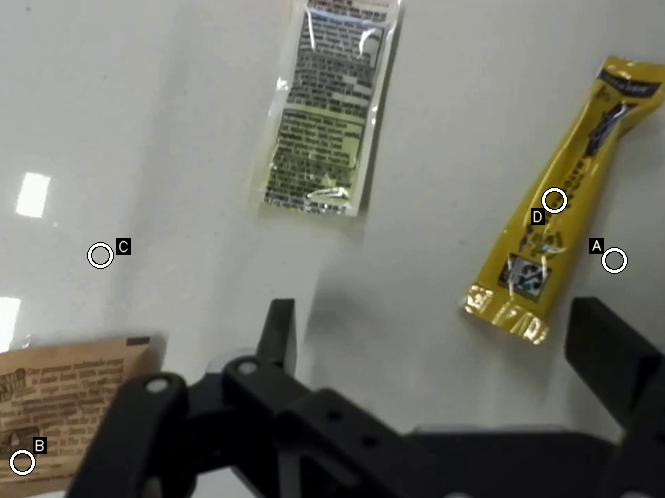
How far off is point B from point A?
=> around 21 cm
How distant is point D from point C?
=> around 15 cm
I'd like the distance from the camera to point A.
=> around 18 cm
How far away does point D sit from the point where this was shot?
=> around 17 cm
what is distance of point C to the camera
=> around 17 cm
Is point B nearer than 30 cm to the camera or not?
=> yes
